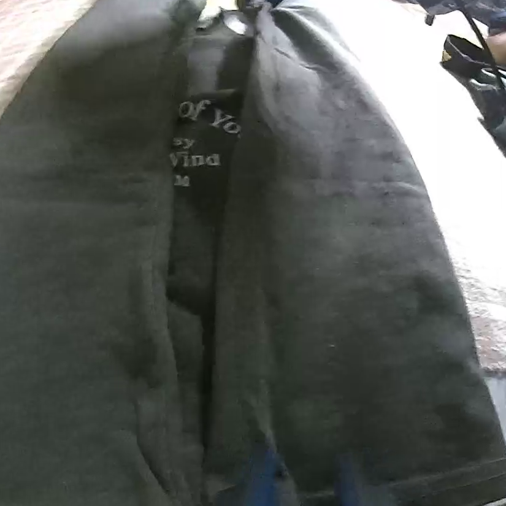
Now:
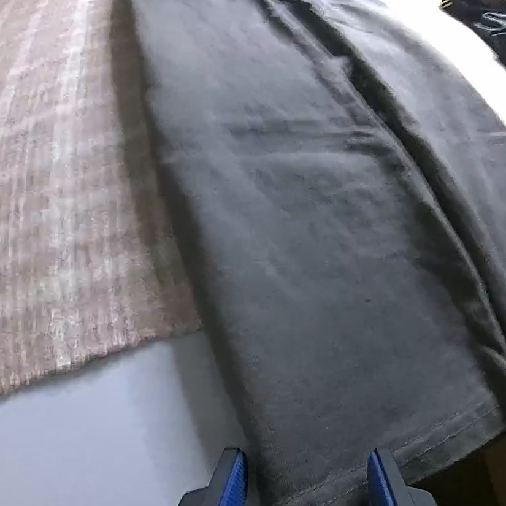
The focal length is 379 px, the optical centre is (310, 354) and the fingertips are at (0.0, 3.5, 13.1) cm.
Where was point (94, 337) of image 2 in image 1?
out of view
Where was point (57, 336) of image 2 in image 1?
out of view
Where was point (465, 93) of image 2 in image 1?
[382, 137]
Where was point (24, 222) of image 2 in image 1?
out of view
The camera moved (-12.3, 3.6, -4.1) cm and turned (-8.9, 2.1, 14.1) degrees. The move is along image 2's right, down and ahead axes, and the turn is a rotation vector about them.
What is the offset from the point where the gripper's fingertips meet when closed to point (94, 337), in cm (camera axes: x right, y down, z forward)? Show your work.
Same point in image 1: out of view, so can't triangulate
Depth ~ 12.0 cm
Right of the camera ~ -7.7 cm
Down from the camera ~ -0.6 cm
Offset = (right, down, depth) - fingertips = (-7.7, -0.6, 12.0) - (0.0, 3.5, 13.1) = (-7.7, -4.1, -1.1) cm
Is that point where the fingertips would close? no
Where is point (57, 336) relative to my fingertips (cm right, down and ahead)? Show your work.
Same point in image 1: out of view, so can't triangulate
Depth ~ 11.6 cm
Right of the camera ~ -9.3 cm
Down from the camera ~ -0.7 cm
Offset = (right, down, depth) - fingertips = (-9.3, -0.7, 11.6) - (0.0, 3.5, 13.1) = (-9.3, -4.2, -1.5) cm
Is that point where the fingertips would close? no
